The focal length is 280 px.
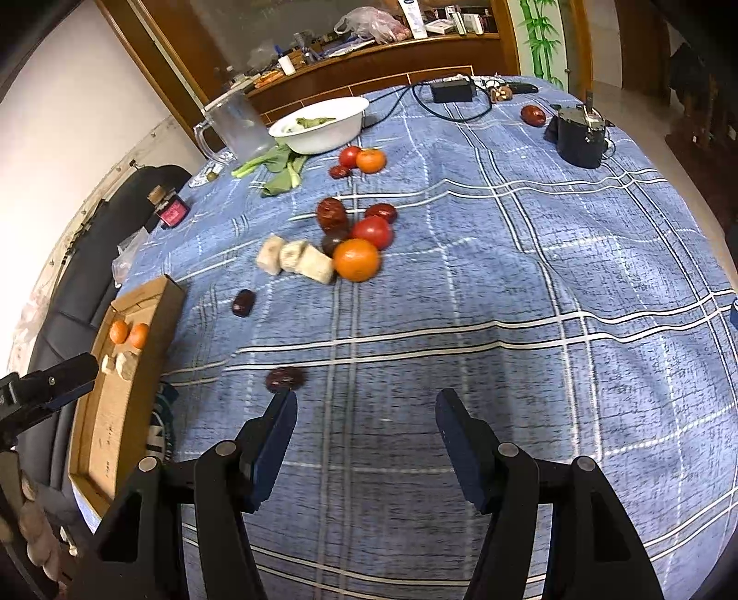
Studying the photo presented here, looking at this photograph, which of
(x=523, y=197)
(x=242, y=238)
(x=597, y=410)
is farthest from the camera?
(x=242, y=238)

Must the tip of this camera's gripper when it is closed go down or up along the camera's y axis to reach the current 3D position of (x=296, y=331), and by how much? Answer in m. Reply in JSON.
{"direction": "up", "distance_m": 0.027}

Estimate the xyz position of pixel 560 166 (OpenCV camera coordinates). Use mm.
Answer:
(203, -157, 210)

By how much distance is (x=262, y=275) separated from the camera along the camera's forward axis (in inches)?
10.38

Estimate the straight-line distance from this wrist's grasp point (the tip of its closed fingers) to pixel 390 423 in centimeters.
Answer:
4.1

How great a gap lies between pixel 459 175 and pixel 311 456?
0.265 meters

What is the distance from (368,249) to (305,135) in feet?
0.761

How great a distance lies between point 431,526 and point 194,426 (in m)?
0.202

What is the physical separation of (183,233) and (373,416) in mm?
453

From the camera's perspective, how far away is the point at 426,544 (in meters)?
0.114

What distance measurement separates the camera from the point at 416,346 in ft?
0.581

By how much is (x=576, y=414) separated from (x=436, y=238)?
16.2 cm

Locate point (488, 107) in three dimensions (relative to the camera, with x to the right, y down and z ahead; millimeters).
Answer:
(187, -319, 311)

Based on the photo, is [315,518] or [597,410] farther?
[315,518]

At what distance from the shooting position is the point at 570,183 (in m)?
0.198

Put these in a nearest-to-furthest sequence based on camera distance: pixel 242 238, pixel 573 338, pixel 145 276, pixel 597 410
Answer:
1. pixel 597 410
2. pixel 573 338
3. pixel 242 238
4. pixel 145 276

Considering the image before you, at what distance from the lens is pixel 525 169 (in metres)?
0.227

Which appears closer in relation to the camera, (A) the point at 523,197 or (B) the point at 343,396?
(B) the point at 343,396

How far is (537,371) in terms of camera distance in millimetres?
142

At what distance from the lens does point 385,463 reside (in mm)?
147

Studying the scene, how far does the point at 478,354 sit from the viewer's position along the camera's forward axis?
0.161 metres

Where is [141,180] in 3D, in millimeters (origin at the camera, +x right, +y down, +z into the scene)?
(-1051, -649, 904)

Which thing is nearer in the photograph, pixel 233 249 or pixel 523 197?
pixel 523 197

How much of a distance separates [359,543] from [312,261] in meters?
0.194

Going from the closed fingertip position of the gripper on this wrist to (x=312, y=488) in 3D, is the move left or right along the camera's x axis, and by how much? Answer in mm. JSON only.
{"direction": "left", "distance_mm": 34}

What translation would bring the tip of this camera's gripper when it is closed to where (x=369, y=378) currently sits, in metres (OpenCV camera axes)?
(0.002, 0.001, 0.049)

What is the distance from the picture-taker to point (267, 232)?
29.5 centimetres
